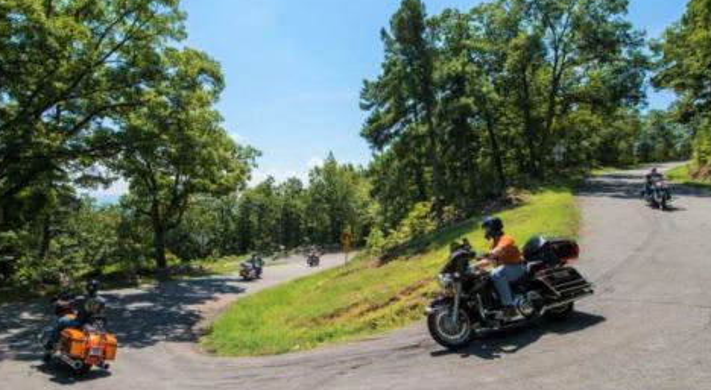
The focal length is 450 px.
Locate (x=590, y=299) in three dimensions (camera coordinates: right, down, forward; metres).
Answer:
(4.14, 1.86, 8.29)

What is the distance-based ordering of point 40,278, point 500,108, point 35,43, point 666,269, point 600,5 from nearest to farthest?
point 666,269 < point 35,43 < point 40,278 < point 600,5 < point 500,108

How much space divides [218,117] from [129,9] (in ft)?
33.1

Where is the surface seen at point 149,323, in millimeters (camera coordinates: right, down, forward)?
(-6444, 4029, 13773)

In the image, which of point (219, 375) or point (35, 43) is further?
point (35, 43)

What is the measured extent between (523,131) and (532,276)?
36.1m

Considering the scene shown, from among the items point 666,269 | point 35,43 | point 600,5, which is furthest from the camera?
point 600,5

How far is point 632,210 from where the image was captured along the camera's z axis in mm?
17942

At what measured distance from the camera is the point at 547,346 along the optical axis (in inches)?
256

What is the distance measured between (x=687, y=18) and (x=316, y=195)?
54764mm

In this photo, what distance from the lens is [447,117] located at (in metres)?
29.7

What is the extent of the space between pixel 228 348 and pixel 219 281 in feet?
59.4

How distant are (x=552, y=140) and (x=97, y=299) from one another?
1927 inches

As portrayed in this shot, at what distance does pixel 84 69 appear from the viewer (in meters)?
16.4

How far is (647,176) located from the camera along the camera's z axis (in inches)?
744

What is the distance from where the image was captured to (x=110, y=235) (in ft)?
171

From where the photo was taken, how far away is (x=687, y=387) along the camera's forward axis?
488 centimetres

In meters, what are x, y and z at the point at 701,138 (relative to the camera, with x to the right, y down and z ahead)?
(30.18, -4.95, 41.41)

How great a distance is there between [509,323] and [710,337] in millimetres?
2586

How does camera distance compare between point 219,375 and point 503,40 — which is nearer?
point 219,375

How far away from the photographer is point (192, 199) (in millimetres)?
38541

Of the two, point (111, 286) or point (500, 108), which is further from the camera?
point (500, 108)

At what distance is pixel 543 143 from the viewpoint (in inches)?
1314
